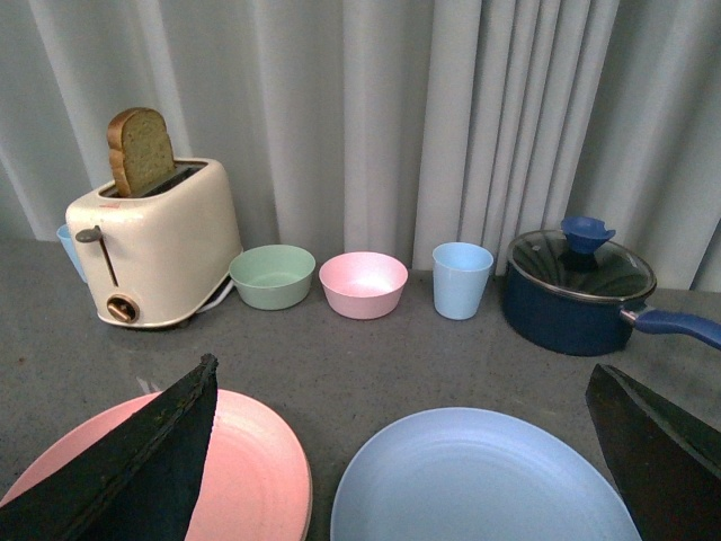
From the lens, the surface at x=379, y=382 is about 0.483 m away.
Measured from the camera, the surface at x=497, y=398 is 0.465 m away.
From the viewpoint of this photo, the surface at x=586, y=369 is 0.502 m away.
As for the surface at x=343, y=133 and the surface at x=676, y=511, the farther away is the surface at x=343, y=133.
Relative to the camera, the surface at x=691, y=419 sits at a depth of 0.079 m.
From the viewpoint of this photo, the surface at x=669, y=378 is 0.490 m away.
